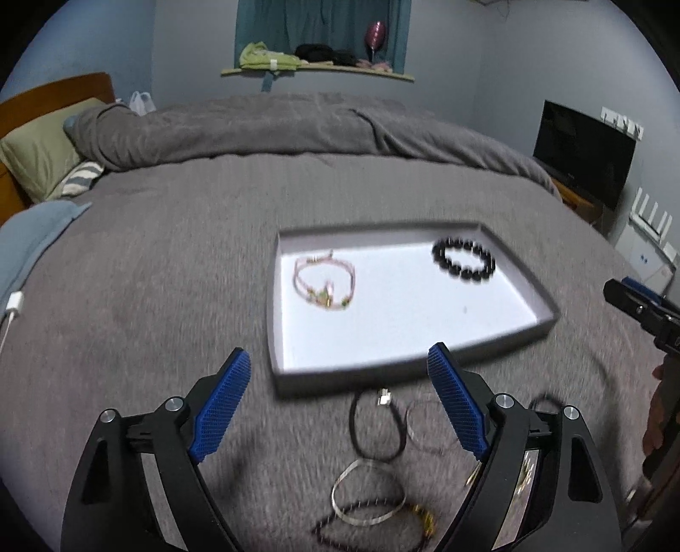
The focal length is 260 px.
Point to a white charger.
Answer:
(15,304)

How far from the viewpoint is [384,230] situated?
329mm

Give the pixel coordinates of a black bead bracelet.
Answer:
[464, 259]

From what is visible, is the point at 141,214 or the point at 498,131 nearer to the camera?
the point at 141,214

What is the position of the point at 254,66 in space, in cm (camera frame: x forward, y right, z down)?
(145.4, -66.5, -166.6)

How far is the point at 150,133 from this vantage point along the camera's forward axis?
0.597 m

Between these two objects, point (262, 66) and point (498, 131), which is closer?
point (262, 66)

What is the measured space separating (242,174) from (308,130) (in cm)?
24.9

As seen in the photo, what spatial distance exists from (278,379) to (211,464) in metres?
0.083

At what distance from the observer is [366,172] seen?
0.563m

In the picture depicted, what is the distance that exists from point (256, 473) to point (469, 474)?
0.148 meters

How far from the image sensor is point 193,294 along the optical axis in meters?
0.256

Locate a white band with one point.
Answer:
(368, 493)

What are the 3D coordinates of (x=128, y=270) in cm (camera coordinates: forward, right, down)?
(27.5, -29.4, -1.3)

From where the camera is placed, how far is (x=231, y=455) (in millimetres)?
140

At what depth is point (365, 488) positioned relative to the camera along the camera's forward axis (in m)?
0.131

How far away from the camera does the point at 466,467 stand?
136mm

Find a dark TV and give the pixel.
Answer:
(585, 153)

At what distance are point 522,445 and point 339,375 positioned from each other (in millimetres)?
136

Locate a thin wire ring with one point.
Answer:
(429, 429)

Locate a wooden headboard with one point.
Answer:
[55, 91]

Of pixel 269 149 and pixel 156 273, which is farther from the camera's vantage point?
pixel 269 149

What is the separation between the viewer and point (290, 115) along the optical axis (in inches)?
26.30
